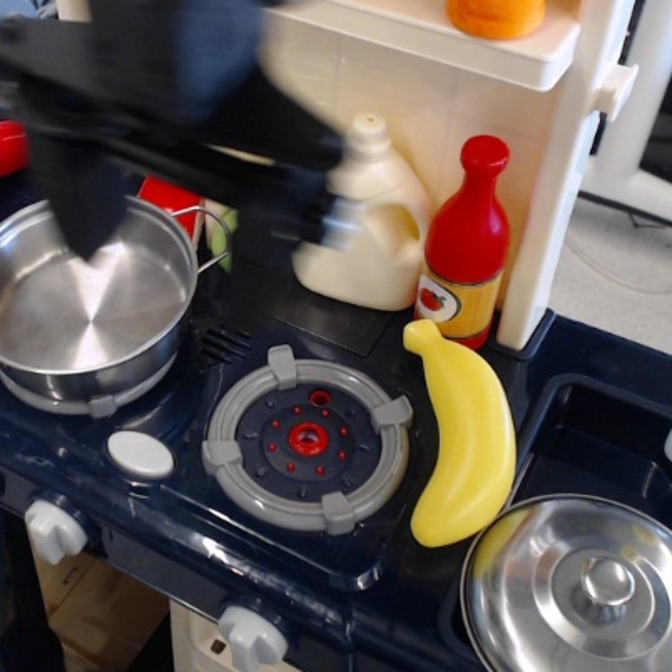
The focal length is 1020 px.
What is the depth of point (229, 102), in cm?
25.2
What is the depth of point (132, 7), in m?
0.227
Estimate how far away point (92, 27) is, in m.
0.237
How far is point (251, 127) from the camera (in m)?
0.246
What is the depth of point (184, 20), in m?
0.224
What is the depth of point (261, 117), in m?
0.248
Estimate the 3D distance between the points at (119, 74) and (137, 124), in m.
0.013
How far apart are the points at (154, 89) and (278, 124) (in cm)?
3.1
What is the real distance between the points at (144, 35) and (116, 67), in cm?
1.5
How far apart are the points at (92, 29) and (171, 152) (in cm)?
4.1
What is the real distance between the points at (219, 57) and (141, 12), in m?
0.028
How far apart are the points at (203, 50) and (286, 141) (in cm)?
2.9
